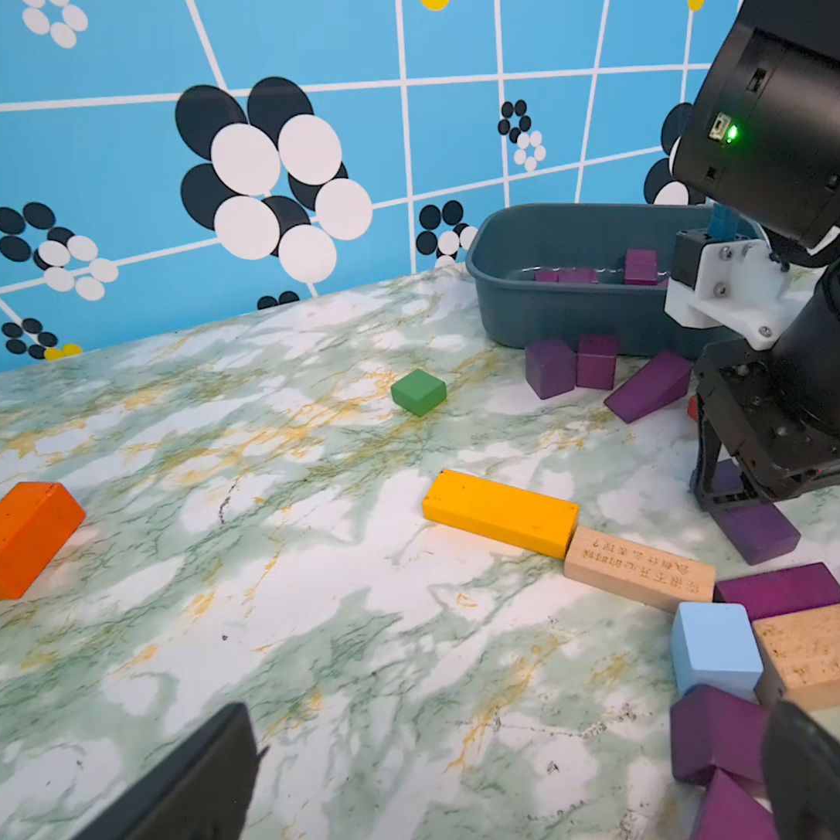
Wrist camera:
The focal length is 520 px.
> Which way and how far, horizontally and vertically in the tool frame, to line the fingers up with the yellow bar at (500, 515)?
right 0.1 in, down 3.5 in
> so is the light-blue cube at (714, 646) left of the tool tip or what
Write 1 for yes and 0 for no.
0
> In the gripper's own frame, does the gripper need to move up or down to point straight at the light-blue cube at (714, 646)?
down
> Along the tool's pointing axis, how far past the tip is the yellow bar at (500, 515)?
7.5 in
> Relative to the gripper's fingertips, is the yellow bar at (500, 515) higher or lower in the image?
higher
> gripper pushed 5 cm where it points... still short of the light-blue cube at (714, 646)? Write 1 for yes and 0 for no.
1
